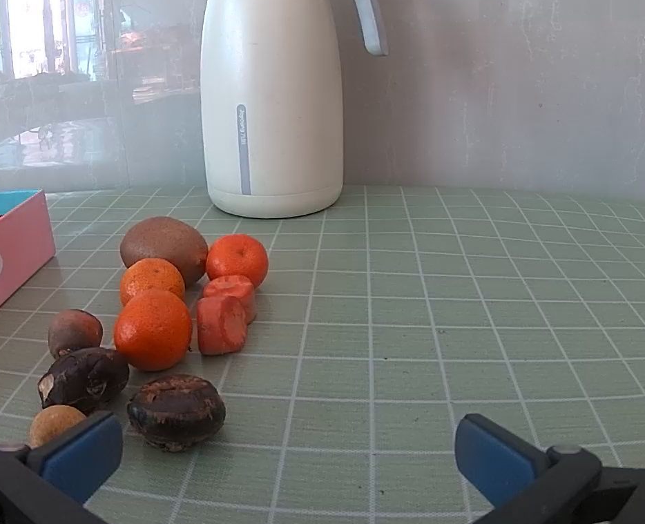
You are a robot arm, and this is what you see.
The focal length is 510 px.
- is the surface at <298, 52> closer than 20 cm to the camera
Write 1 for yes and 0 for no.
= 0
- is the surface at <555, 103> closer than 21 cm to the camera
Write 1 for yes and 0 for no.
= 0
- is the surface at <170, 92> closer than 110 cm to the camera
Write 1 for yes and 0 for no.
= 1
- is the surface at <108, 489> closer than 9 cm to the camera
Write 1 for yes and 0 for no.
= 0
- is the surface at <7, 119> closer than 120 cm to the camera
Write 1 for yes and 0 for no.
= 1
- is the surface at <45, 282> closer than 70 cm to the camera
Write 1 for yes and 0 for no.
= 1
